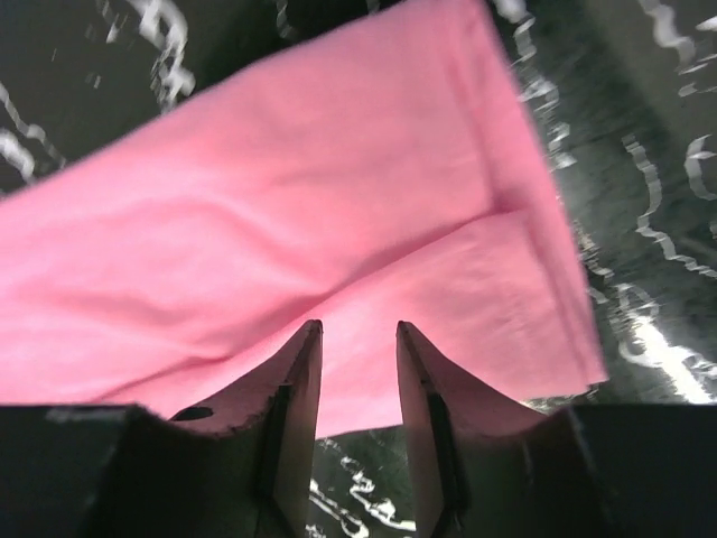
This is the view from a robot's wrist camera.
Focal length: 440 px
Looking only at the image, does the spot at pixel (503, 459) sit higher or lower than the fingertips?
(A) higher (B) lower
(B)
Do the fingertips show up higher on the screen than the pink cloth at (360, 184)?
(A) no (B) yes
(A)
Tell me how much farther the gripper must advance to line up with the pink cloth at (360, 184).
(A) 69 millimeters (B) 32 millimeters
(A)
